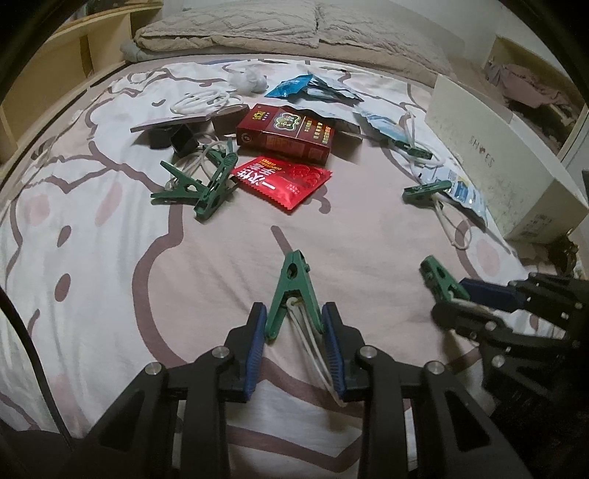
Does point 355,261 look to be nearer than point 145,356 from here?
No

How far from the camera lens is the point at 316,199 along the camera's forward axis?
172 mm

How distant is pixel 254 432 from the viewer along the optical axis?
87 millimetres

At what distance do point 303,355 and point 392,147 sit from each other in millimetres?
253

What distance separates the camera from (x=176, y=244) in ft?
0.452

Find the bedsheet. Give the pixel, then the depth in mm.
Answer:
(110, 258), 121 mm

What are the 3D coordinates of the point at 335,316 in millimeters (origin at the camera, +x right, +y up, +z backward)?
(20, -31, -105)

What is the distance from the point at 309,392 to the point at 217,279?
0.271 feet

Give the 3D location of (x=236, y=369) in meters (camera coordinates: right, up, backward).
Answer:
(-0.021, -0.043, -0.074)

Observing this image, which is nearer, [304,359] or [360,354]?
[360,354]

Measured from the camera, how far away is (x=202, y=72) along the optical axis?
0.332 meters

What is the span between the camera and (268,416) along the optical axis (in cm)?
9.3

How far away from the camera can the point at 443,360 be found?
0.113 m

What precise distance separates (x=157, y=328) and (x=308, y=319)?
0.087m

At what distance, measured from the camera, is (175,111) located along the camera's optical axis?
252mm

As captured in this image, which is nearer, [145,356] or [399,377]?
[399,377]

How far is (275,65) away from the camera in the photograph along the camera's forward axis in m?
0.356

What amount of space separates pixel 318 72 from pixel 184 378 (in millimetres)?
525
